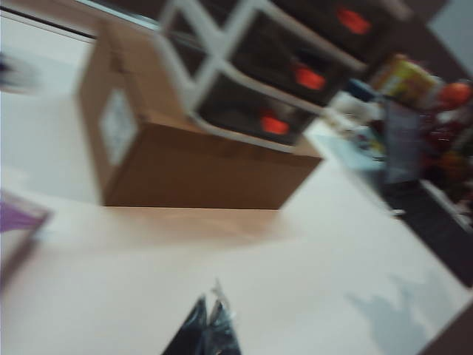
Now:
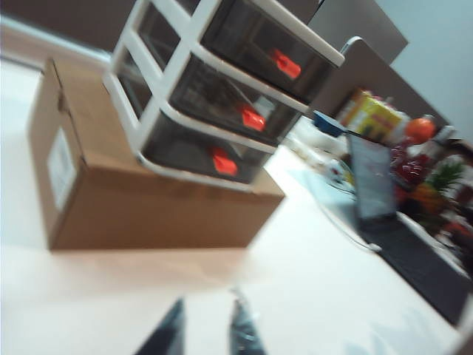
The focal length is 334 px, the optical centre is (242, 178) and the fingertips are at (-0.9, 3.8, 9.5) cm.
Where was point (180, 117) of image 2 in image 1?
[237, 75]
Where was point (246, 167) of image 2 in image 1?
[291, 128]
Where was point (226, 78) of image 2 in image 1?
[287, 33]
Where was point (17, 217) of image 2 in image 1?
[72, 173]
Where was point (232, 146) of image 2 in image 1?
[281, 107]
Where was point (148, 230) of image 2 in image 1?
[193, 188]
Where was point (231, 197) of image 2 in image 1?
[273, 159]
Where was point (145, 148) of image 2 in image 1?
[200, 107]
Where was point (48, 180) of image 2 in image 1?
[100, 139]
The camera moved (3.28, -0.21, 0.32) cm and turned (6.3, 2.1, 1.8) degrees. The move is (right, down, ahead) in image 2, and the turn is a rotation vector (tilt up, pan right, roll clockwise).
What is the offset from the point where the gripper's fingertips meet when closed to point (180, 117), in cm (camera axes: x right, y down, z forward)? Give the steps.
Same point in image 1: (237, 75)
Lens distortion: small
Without the rotation = (237, 75) rotated by (-6.3, -2.1, -1.8) degrees = (222, 114)
Disparity in x = 222 - 180 = 42 px
Pixels from centre = 222 - 242 = -20 px
Depth = (focal length * move right - pixels from centre * move ahead) / disparity = (334 * 3.28 - (-20) * 0.32) / 42 = (1095.52 - (-6.4)) / 42 = 1101.92 / 42 = 26.2 cm
Right of the camera = (x - centre x) * depth / focal length = (180 - 242) * 26.2 / 334 = -4.9 cm
Down from the camera = (y - centre y) * depth / focal length = (117 - 178) * 26.2 / 334 = -4.8 cm
From the fingertips = (right, down, depth) - fingertips = (-4.9, -4.8, 26.2) - (-0.9, 3.8, 9.5) = (-4.0, -8.6, 16.7) cm
If I closed now, would that point be between the fingertips? no
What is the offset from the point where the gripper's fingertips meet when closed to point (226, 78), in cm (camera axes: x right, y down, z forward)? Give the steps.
Same point in image 1: (287, 33)
Lens distortion: small
Without the rotation = (287, 33) rotated by (-6.3, -2.1, -1.8) degrees = (269, 74)
Disparity in x = 269 - 226 = 43 px
Pixels from centre = 269 - 242 = 27 px
Depth = (focal length * move right - pixels from centre * move ahead) / disparity = (334 * 3.28 - 27 * 0.32) / 43 = (1095.52 - 8.64) / 43 = 1086.88 / 43 = 25.3 cm
Right of the camera = (x - centre x) * depth / focal length = (226 - 242) * 25.3 / 334 = -1.2 cm
Down from the camera = (y - centre y) * depth / focal length = (78 - 178) * 25.3 / 334 = -7.6 cm
From the fingertips = (right, down, depth) - fingertips = (-1.2, -7.6, 25.3) - (-0.9, 3.8, 9.5) = (-0.3, -11.4, 15.8) cm
If I closed now, would that point be between the fingertips? no
